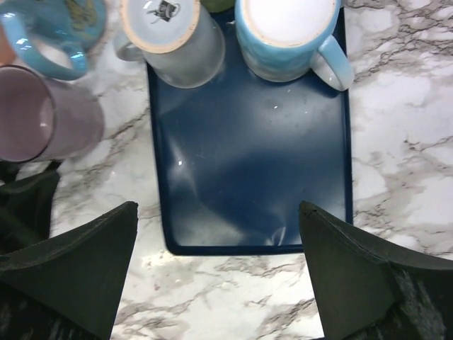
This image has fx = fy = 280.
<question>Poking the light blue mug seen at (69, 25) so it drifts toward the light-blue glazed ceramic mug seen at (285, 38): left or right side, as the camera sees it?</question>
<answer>left</answer>
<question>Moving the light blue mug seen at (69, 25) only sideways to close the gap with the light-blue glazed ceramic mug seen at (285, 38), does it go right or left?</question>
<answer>right</answer>
